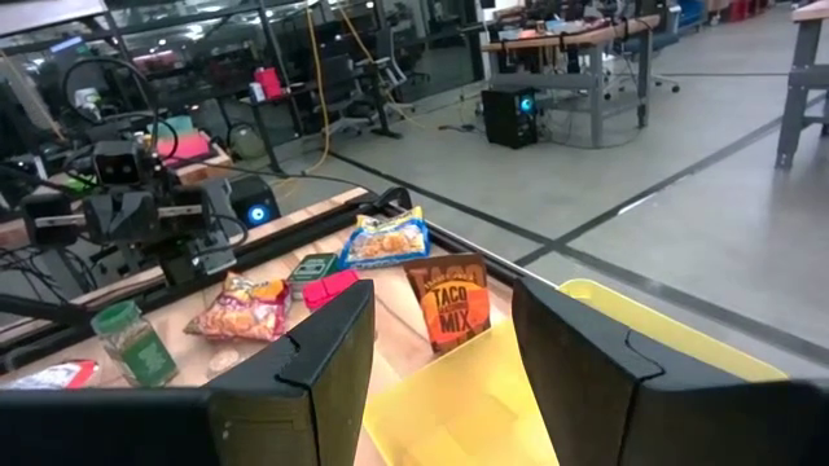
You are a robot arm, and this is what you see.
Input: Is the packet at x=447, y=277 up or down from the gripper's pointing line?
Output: Down
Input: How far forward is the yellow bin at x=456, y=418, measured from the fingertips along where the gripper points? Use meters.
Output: 0.202 meters
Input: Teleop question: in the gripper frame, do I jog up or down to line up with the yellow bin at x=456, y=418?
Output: Down
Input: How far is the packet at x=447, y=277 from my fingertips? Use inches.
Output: 12.0 inches
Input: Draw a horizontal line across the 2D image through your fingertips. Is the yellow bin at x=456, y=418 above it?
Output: No
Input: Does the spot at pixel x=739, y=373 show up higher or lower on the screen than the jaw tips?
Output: Lower
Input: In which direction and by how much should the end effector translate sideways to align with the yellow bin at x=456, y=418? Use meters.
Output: Right: 0.030 meters
